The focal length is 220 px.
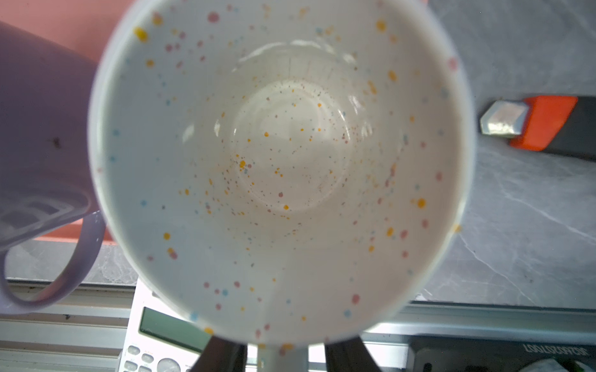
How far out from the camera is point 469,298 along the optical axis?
6.56 inches

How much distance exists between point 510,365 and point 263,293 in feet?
0.708

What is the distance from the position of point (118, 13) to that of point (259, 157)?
0.120 meters

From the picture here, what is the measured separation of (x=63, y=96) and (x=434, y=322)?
0.824ft

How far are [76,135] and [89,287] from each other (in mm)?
169

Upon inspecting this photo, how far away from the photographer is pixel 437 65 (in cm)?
4.5

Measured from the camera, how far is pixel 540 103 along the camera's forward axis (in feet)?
0.417

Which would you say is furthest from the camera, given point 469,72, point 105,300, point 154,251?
point 105,300

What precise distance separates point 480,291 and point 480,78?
13.8 centimetres

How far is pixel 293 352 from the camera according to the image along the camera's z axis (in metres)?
0.071

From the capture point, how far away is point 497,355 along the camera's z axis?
17.2 cm

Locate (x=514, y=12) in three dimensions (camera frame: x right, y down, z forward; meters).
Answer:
(0.124, -0.094, 0.127)

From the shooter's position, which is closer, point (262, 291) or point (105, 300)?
point (262, 291)

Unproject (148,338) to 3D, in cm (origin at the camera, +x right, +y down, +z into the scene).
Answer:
(-11.3, 10.8, 16.1)

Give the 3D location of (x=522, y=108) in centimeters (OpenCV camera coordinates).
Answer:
(13.0, -4.3, 13.1)

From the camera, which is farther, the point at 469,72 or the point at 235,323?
the point at 469,72

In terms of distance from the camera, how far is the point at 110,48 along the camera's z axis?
1.73 inches

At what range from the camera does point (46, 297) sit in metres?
0.102

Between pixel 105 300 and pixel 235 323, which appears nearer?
pixel 235 323

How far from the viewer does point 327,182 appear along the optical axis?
0.446 feet

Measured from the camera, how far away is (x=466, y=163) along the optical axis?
0.049 m

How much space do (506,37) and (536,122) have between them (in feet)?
0.163

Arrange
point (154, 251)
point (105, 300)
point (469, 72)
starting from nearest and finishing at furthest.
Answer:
1. point (154, 251)
2. point (469, 72)
3. point (105, 300)
